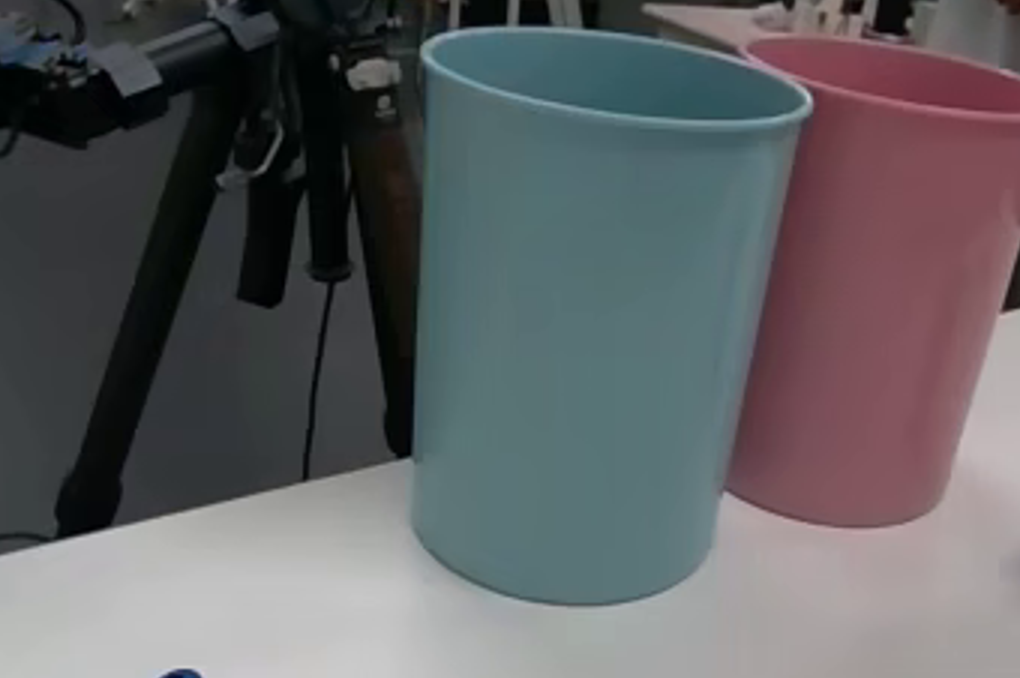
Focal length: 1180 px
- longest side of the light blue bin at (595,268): 24.7 cm
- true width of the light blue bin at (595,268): 13.1 cm
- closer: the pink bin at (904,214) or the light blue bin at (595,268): the light blue bin
